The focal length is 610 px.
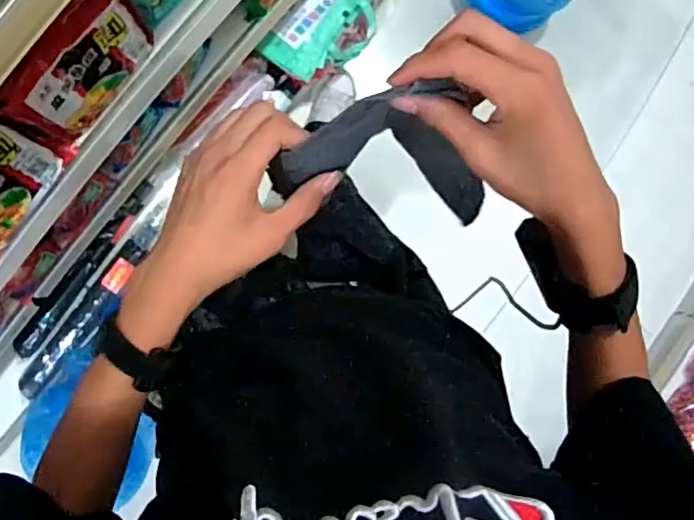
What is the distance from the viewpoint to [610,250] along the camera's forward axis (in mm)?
344

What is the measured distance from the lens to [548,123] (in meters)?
0.304

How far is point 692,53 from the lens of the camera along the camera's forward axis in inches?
52.93

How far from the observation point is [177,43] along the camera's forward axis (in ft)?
2.062

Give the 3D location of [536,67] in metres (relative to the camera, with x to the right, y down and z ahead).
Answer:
(0.102, -0.096, 0.300)

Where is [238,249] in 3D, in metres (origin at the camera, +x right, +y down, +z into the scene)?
(-0.068, -0.006, 0.382)

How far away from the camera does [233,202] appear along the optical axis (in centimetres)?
37.1

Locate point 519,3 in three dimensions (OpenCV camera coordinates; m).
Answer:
(0.369, -0.501, 1.136)

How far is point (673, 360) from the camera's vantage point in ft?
4.216

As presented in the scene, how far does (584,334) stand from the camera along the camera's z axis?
375 mm

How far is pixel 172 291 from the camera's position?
0.377m

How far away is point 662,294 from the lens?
1546 millimetres
